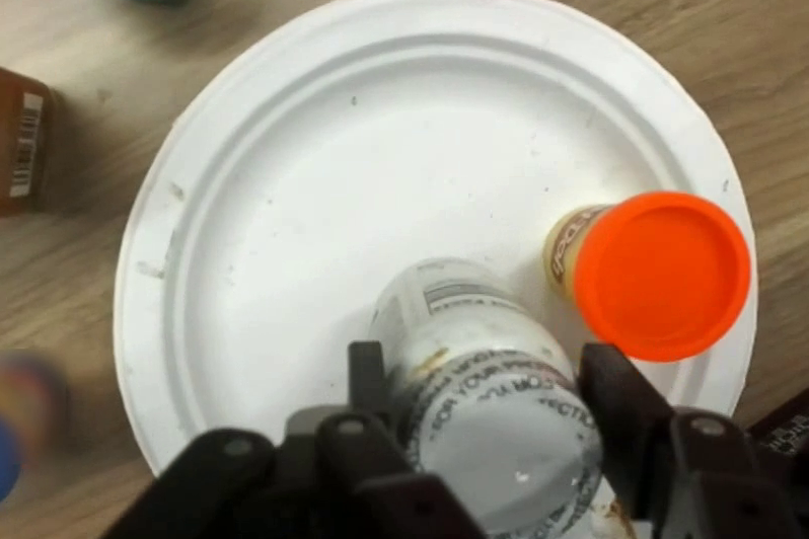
Would the lid located at column 664, row 260 need a longer hook than the white bottle located at column 502, row 433 to pull it in to the camera?
[a] no [b] yes
Answer:
b
If y increases upward from the bottom of the image, is the y of the white bottle located at column 502, row 433 minus the y of the lid located at column 664, row 260 negative or positive?
[a] negative [b] positive
Answer:
a
After rotating the photo 90 degrees counterclockwise, is the white bottle located at column 502, row 433 higher or lower than the lid located at column 664, row 260?
[a] higher [b] lower
Answer:
b
In 'the lid located at column 664, row 260 is ___ the camera than the white bottle located at column 502, row 433', which phrase, farther from or closer to, would make the sentence right?
[a] farther from [b] closer to
Answer:
a
Suppose a coordinate system puts the lid located at column 664, row 260 at a higher x than the white bottle located at column 502, row 433. Toward which image side, right or left, does x increase?
[a] right [b] left
Answer:
a
